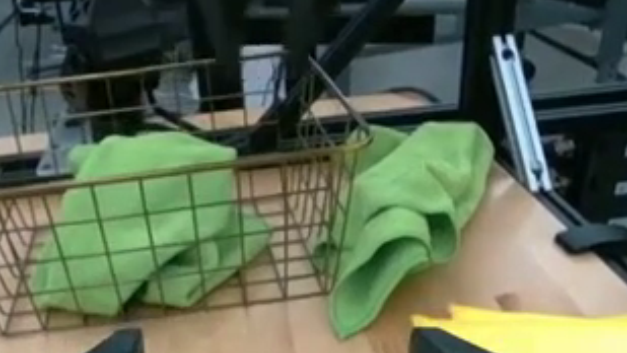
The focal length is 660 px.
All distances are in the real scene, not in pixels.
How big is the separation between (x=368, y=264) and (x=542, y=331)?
115 mm

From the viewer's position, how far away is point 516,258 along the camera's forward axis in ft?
1.695

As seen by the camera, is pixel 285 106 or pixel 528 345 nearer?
pixel 528 345

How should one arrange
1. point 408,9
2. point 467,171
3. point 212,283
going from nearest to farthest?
point 212,283 < point 467,171 < point 408,9

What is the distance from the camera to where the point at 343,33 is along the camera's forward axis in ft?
2.162

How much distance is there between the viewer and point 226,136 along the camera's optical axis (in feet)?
2.211

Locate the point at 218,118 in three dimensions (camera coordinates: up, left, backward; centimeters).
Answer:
(6.5, 11.0, -75.5)

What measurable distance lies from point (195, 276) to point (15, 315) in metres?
0.142

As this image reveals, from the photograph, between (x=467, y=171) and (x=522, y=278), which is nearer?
(x=522, y=278)

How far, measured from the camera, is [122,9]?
1.920ft

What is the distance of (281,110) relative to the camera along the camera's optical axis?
631 mm

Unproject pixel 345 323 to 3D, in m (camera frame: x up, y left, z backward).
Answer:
(-0.098, -0.021, -0.437)

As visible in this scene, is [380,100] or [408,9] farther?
[408,9]

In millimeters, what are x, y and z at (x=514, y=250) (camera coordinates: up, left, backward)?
(-59, -152, -529)

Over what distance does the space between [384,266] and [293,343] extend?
0.263ft

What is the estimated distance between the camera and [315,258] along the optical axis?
0.508 m

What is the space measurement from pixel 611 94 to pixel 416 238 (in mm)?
423

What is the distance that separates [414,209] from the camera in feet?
1.549

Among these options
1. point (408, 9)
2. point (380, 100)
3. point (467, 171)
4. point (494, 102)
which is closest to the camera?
point (467, 171)

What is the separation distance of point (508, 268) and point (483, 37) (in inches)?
10.27

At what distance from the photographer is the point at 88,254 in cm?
41.9

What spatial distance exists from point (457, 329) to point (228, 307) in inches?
6.16

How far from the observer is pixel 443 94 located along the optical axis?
0.817m
